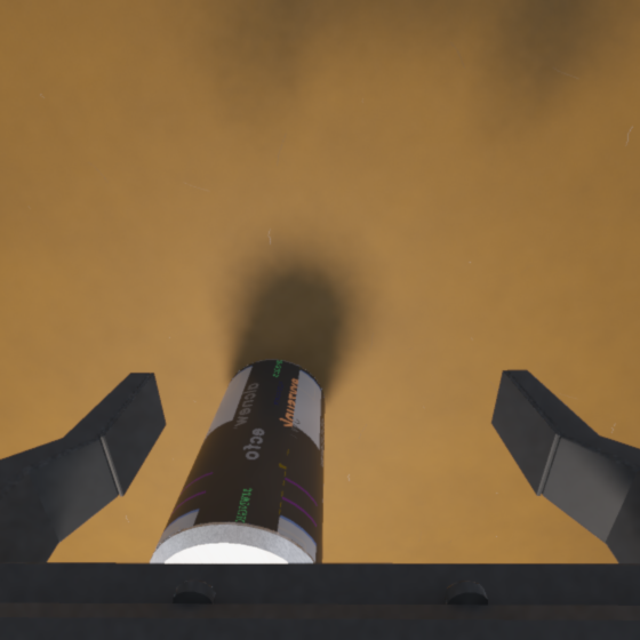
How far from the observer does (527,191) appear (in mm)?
190

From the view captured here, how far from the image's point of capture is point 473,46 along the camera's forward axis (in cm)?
16.6

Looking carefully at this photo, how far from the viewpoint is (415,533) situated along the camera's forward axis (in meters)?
0.297

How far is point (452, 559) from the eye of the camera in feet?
1.016

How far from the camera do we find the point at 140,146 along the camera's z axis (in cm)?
18.6

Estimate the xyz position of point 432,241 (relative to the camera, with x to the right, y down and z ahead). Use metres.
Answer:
(0.063, -0.044, 0.202)

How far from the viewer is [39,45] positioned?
0.556 feet

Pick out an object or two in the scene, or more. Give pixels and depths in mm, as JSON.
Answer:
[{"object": "can", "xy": [255, 474], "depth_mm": 146}]

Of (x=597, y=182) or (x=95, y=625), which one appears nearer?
(x=95, y=625)

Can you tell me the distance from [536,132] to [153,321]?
0.770 ft

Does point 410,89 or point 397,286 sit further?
point 397,286

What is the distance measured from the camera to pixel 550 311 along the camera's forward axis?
217 mm

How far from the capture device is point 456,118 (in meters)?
0.178

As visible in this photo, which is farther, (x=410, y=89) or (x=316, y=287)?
(x=316, y=287)

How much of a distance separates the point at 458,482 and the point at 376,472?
0.207 feet

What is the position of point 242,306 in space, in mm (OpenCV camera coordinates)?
(-47, -8, 220)

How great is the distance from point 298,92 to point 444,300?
13.5 centimetres

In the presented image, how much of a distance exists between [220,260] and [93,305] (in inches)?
3.40
